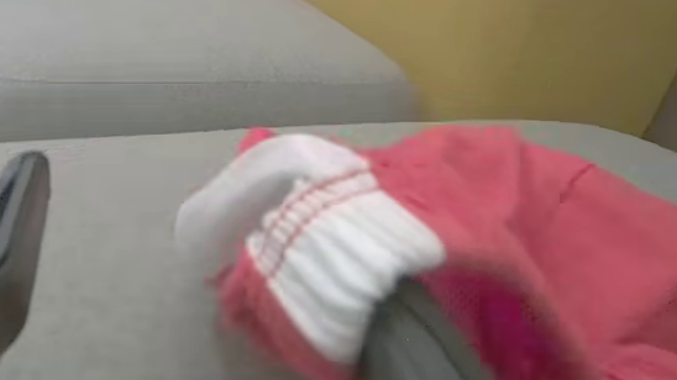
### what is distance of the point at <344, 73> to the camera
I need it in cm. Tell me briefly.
71.4 cm or so.

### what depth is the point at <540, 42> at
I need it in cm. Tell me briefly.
It's about 74.7 cm away.

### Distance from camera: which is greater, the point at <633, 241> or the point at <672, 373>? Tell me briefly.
The point at <633, 241>, by depth.

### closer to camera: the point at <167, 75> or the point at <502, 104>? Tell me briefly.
Pretty sure it's the point at <167, 75>.

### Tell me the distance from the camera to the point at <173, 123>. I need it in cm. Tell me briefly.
About 58.3 cm from the camera.

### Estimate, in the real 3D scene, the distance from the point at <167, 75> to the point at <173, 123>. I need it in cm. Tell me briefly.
I get 5.0 cm.

